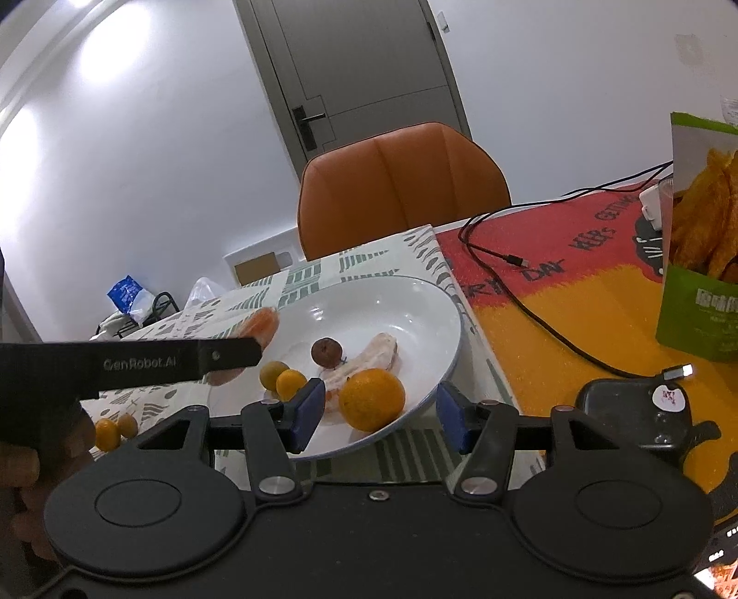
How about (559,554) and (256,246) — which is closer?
(559,554)

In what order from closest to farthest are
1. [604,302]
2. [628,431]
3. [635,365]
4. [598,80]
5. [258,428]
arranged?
1. [258,428]
2. [628,431]
3. [635,365]
4. [604,302]
5. [598,80]

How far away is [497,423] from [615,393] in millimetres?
129

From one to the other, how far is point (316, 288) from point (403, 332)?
19.0cm

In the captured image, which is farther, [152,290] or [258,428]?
[152,290]

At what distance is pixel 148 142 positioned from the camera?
4.642ft

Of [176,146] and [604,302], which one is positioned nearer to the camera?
[604,302]

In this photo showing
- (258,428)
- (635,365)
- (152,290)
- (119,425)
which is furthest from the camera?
(152,290)

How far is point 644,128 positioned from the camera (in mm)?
483

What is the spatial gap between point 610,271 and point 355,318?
264mm

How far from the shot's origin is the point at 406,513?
0.165ft

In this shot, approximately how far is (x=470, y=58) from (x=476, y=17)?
243mm

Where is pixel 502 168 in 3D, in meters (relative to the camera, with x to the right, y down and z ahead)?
(0.539, -0.599, 1.360)

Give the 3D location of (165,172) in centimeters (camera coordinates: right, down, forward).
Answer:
(-116.1, -72.0, 150.8)

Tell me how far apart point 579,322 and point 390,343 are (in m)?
0.158

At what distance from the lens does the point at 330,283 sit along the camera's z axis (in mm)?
439

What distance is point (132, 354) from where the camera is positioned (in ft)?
0.345

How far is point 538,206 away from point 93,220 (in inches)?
91.57

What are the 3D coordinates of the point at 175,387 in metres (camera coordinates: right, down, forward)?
(-0.238, 0.096, 0.345)

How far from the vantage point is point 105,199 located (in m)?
1.512

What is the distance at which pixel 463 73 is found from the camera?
1.289 metres

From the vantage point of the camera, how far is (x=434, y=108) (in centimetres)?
148.6

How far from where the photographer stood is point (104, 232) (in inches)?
63.06
